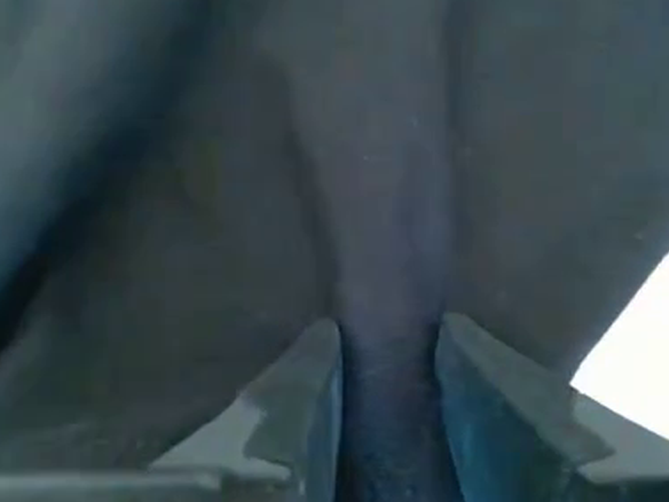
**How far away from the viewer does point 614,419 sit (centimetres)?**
6.7

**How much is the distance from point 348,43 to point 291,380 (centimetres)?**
7.5

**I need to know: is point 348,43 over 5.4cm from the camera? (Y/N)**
Y

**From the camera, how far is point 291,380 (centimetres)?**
8.0

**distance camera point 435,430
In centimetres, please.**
10.5

